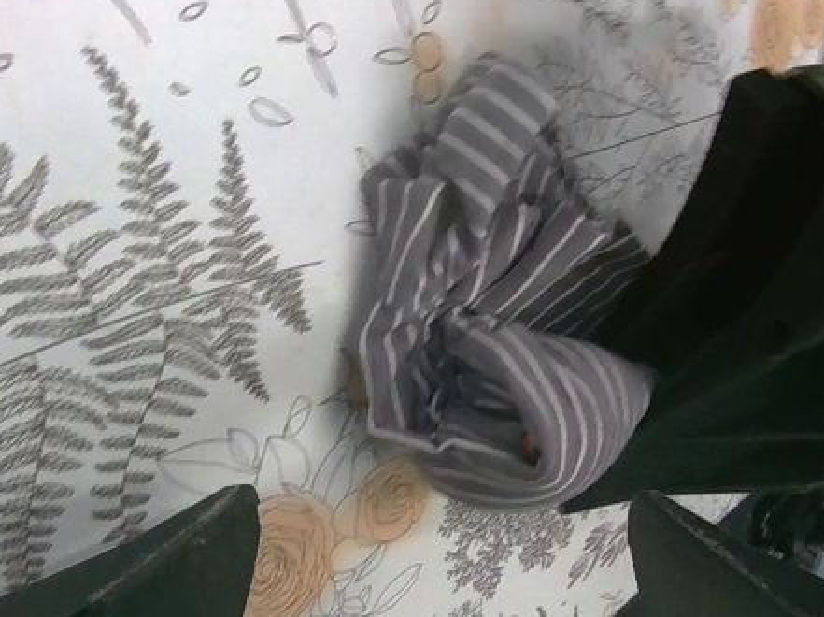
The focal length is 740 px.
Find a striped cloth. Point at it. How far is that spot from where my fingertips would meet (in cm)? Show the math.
Where the fingertips would meet: pixel (442, 505), depth ≈ 14.9 cm
Striped cloth: pixel (497, 268), depth ≈ 19.5 cm
Ahead = object depth − fingertip depth = 19.5 − 14.9 = 4.6 cm
Right of the fingertips ≈ 1.4 cm
Down from the fingertips ≈ -5.7 cm
Total distance = √(ahead² + right² + down²) = √(4.6² + 1.4² + (-5.7)²) = 7.5 cm
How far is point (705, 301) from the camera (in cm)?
21.1
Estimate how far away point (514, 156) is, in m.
0.18
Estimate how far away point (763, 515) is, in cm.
43.5
